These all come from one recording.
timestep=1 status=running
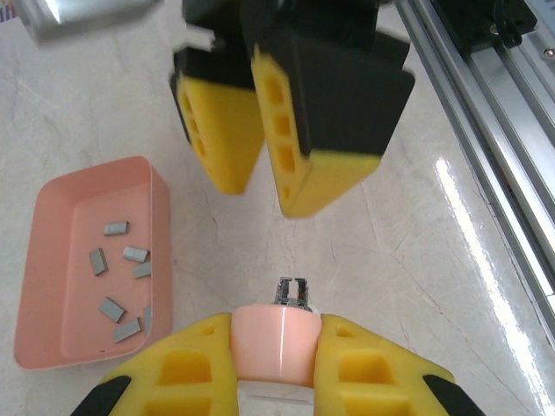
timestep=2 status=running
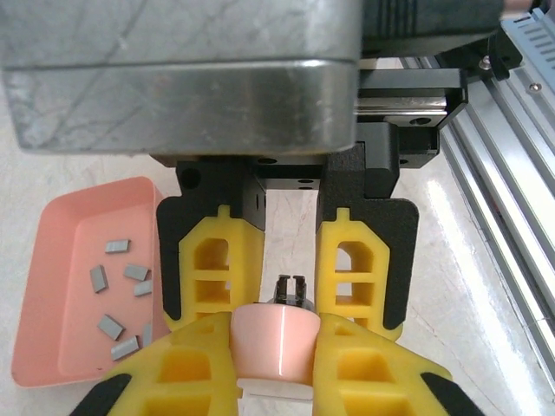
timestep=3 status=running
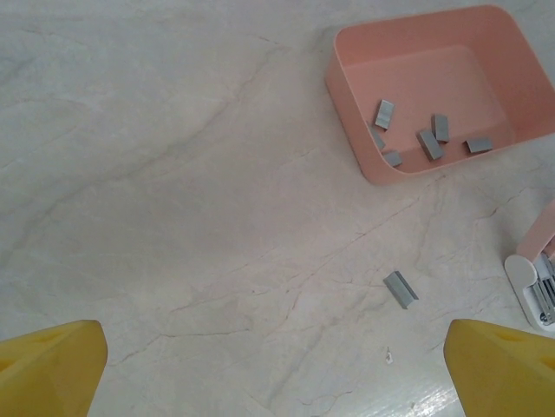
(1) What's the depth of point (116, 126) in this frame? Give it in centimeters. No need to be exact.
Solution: 26
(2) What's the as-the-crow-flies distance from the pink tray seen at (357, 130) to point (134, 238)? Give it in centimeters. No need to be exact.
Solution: 18
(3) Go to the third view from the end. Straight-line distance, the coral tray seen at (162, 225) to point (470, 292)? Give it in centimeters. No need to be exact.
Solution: 27
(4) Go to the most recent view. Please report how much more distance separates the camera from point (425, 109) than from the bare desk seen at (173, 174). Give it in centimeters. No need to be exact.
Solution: 5
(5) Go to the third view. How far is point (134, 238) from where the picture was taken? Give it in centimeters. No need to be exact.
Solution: 24
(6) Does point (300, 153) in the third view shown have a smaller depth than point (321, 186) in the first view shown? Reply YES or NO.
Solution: NO
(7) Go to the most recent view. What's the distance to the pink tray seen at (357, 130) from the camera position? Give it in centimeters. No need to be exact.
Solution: 26
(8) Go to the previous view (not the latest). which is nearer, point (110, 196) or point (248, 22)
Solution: point (248, 22)
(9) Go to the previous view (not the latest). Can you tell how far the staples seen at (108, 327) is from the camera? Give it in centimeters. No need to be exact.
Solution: 32
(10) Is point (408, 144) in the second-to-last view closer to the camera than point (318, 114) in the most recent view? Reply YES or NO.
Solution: YES
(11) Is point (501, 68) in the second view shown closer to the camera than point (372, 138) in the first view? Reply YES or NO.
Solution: NO
